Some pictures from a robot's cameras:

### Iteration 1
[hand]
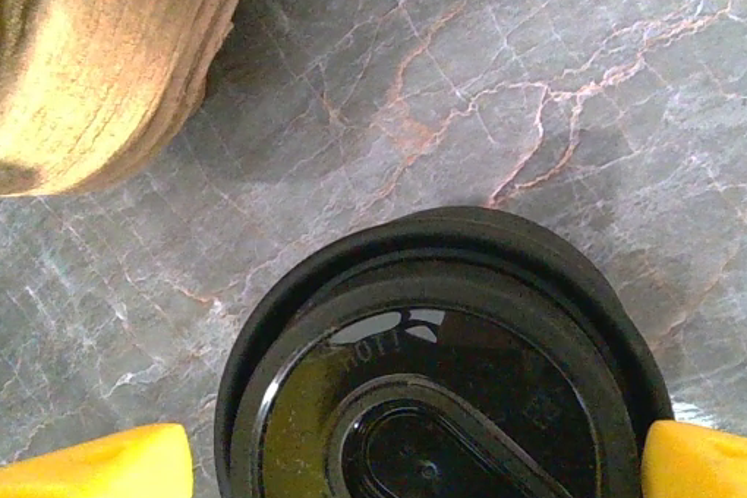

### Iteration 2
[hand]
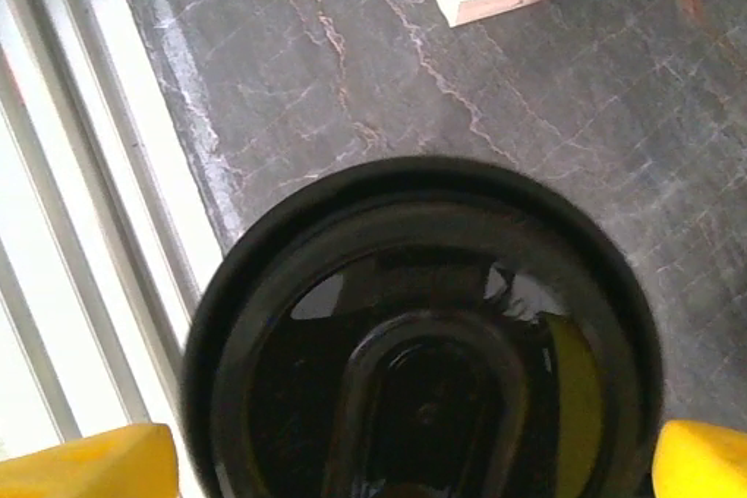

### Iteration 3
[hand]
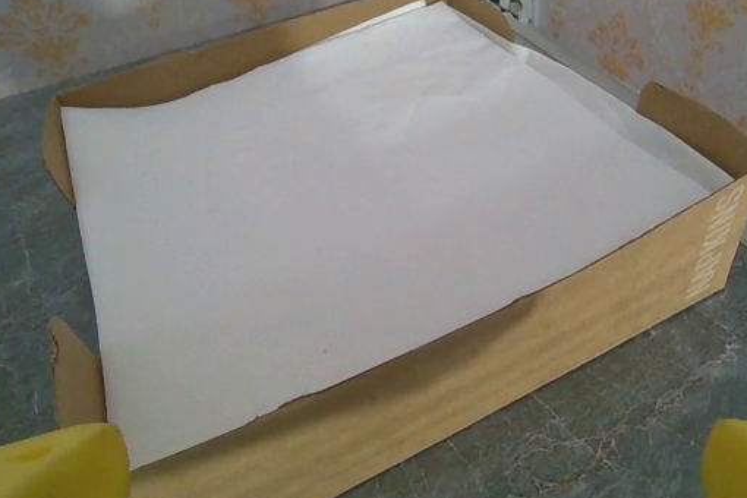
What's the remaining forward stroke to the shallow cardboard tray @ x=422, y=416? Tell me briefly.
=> I'd say 0.054 metres.
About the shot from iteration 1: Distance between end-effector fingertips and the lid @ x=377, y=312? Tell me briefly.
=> It's 0.023 metres.
